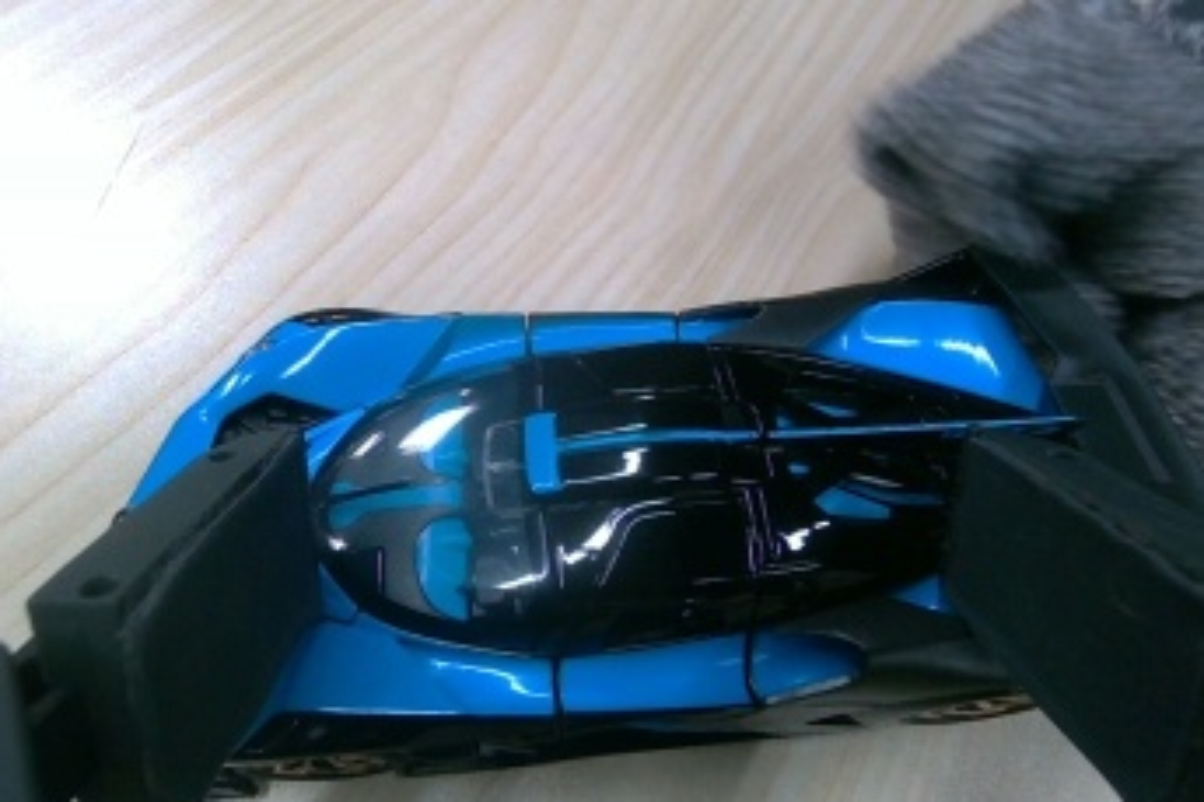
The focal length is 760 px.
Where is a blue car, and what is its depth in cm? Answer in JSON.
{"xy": [631, 495], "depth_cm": 9.7}
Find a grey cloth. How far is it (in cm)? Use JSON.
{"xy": [1055, 152], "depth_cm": 11.2}
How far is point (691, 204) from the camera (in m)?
0.175
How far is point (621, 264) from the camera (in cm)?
16.4
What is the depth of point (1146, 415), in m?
0.104
